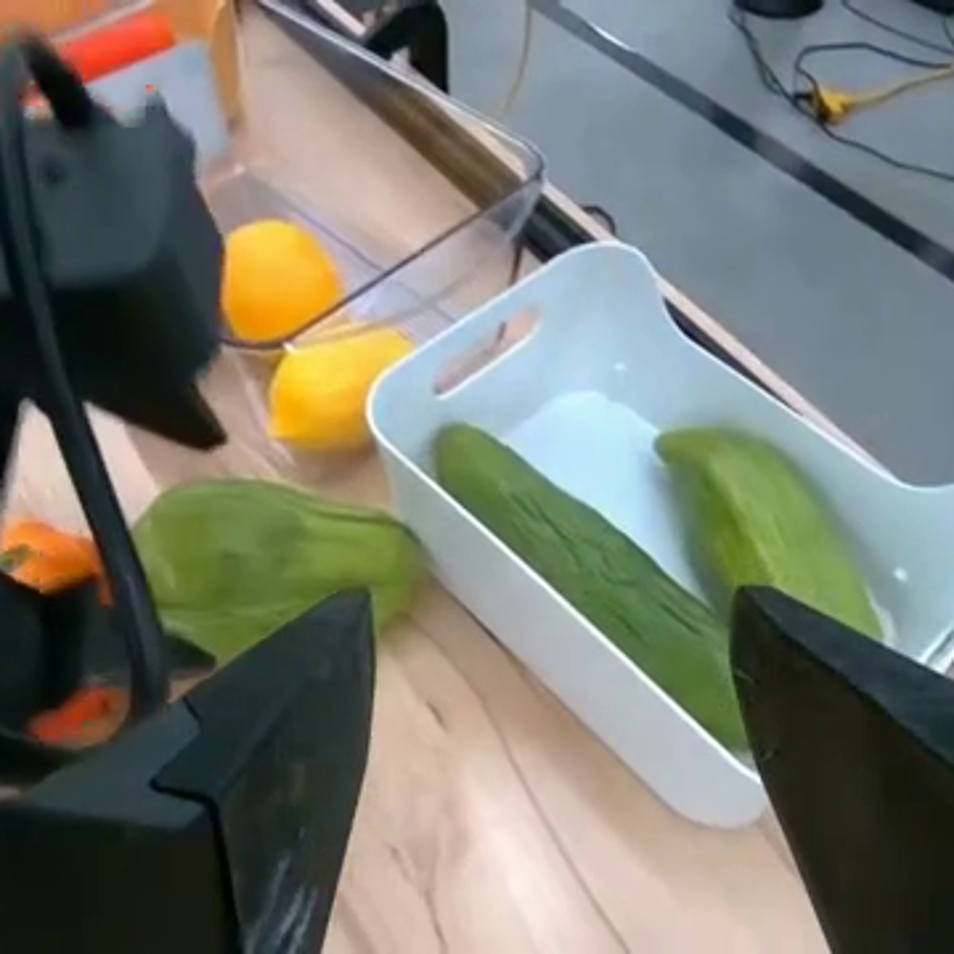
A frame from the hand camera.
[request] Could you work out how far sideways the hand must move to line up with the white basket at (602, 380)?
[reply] Right 4.8cm
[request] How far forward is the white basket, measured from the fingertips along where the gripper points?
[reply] 29.3cm
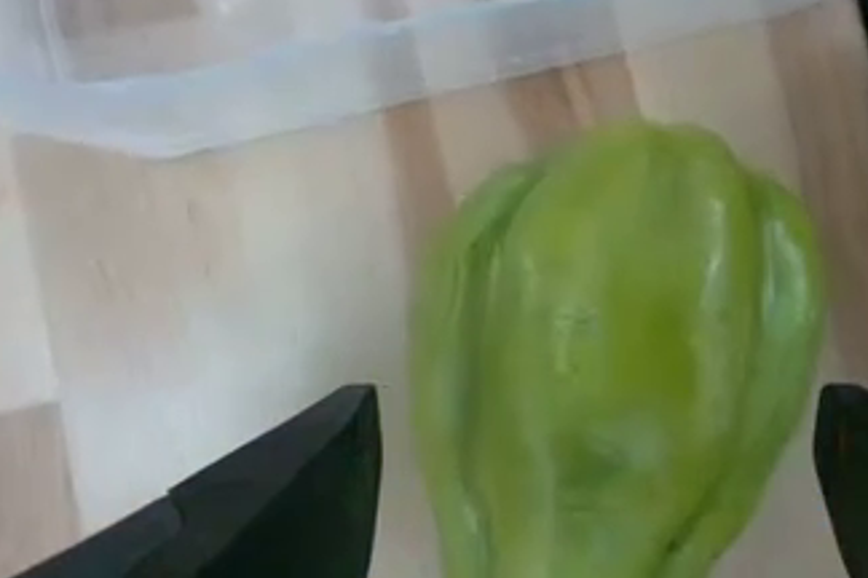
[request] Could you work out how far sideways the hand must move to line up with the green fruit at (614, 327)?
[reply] Right 0.4cm
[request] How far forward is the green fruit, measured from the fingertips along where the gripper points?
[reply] 2.1cm
